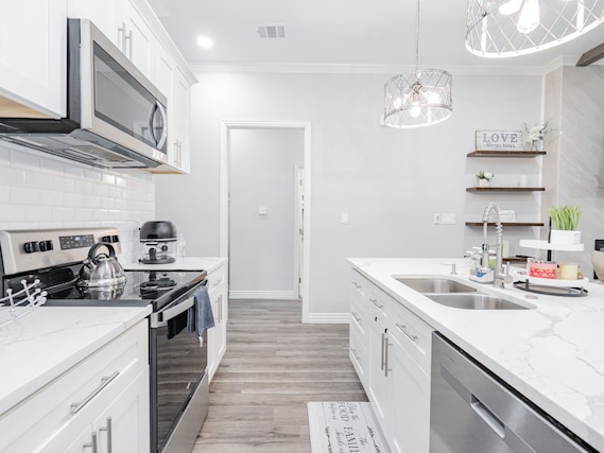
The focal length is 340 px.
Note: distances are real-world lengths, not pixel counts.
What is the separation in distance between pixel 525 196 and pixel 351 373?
2873mm

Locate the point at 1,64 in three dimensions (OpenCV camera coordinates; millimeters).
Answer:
(-800, -433, 889)

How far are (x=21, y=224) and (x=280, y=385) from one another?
1.85 meters

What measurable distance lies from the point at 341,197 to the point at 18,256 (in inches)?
118

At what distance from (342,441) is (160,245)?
1648 millimetres

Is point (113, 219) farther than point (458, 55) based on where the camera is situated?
No

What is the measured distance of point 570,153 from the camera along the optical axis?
12.0 ft

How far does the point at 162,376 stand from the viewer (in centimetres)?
133

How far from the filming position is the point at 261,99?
12.3 ft

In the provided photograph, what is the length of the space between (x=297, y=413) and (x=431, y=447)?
44.4 inches

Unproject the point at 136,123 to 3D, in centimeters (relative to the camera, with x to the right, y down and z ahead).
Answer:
(-79, -49, 160)

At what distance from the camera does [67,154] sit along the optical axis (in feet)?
5.11

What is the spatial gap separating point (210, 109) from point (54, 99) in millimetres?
2725

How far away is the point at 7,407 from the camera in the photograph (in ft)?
1.94

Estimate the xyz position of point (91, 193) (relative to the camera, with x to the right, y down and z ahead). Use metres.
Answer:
(-1.15, -0.18, 1.84)

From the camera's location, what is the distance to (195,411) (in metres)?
1.77

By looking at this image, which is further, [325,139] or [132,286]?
[325,139]

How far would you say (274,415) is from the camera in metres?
2.08

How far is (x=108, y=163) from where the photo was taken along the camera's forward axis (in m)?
1.86

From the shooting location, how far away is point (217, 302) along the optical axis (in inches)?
92.9

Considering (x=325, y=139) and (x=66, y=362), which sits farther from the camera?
(x=325, y=139)

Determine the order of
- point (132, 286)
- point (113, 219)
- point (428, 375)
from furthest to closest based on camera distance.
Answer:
point (113, 219) → point (132, 286) → point (428, 375)

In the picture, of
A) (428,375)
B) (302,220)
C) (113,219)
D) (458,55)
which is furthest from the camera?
(302,220)
